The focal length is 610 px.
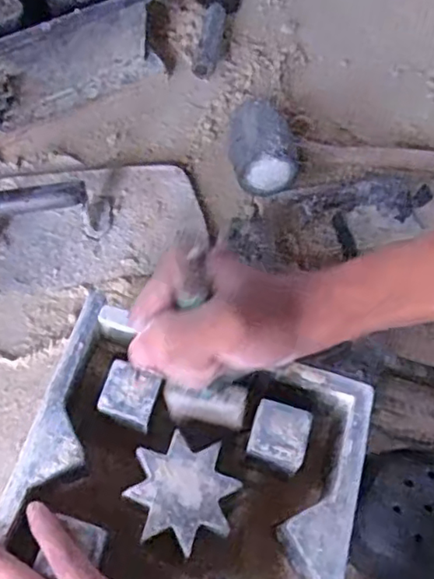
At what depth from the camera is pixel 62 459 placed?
411mm

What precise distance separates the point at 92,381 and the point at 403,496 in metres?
0.259

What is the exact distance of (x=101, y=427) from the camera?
472mm

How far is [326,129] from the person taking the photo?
2.518ft

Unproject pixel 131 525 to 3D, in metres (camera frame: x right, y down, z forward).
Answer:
(-0.066, 0.181, 0.463)

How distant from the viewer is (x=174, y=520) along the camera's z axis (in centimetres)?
40.5

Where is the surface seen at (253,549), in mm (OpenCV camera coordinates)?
(27, 193, 459)

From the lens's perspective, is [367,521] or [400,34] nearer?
[367,521]

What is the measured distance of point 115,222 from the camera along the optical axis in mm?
642

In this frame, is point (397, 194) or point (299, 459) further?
point (397, 194)

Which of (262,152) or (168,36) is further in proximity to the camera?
(168,36)

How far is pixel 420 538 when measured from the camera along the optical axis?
0.478m

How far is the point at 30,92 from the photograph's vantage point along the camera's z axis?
0.656m

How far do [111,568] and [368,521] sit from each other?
199mm

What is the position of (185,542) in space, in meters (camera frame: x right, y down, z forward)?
(-0.021, 0.166, 0.401)

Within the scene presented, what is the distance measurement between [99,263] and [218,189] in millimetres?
166

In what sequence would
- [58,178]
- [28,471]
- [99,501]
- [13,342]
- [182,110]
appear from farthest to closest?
[182,110]
[58,178]
[13,342]
[99,501]
[28,471]

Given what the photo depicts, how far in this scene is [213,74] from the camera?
0.754 metres

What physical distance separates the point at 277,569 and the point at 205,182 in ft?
1.353

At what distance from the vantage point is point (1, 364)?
564mm

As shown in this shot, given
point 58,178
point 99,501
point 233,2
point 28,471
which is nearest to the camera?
point 28,471

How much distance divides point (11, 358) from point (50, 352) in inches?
1.46

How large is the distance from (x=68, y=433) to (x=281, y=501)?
17.7 cm
